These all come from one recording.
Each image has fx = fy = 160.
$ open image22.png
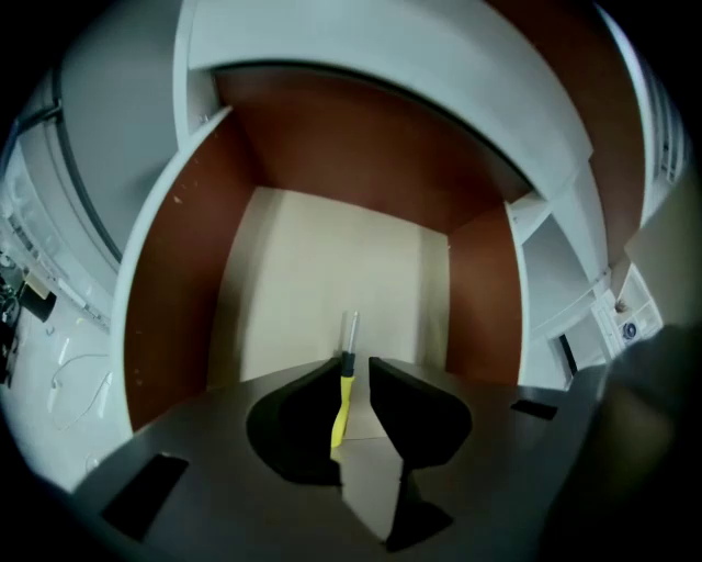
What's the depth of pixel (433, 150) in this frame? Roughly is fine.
110 millimetres

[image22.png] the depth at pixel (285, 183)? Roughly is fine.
169 millimetres

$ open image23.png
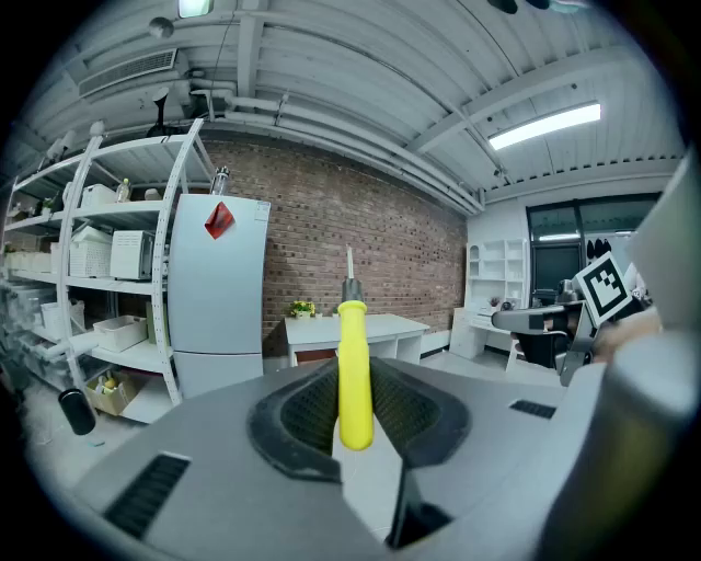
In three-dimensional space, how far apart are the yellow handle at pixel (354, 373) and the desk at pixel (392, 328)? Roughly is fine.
1321 millimetres

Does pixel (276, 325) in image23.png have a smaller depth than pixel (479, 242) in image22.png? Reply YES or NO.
NO

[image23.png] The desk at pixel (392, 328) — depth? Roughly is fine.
1322 millimetres

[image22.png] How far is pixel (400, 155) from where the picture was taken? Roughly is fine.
123 millimetres

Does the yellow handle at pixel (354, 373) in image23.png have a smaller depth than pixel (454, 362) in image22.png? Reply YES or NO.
YES

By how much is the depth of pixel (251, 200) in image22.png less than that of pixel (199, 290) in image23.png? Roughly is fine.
488 millimetres

